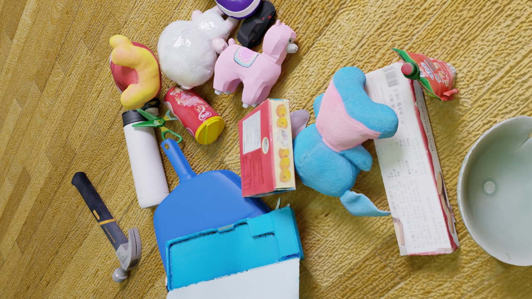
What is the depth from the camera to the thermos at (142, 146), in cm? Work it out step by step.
Opposite edges: (145, 104), (157, 205)
Actual size across the line of sight ≈ 22.8 cm
Apparent size = sqrt((157 - 145)^2 + (205 - 104)^2) = 102 px
Focal length ≈ 380 px
Depth = focal length * actual size / apparent size = 380 * 22.8 / 102 = 84.9 cm
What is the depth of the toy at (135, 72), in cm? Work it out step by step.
Opposite edges: (116, 34), (140, 108)
Actual size across the line of sight ≈ 16.0 cm
Apparent size = sqrt((140 - 116)^2 + (108 - 34)^2) = 78 px
Depth = focal length * actual size / apparent size = 380 * 16.0 / 78 = 77.9 cm
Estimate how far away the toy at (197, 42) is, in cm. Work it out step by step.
Opposite edges: (217, 5), (177, 84)
Actual size across the line of sight ≈ 17.0 cm
Apparent size = sqrt((217 - 177)^2 + (84 - 5)^2) = 89 px
Depth = focal length * actual size / apparent size = 380 * 17.0 / 89 = 72.6 cm
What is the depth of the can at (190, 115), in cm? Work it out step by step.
Opposite edges: (169, 88), (217, 138)
Actual size across the line of sight ≈ 13.8 cm
Apparent size = sqrt((217 - 169)^2 + (138 - 88)^2) = 69 px
Depth = focal length * actual size / apparent size = 380 * 13.8 / 69 = 76.0 cm
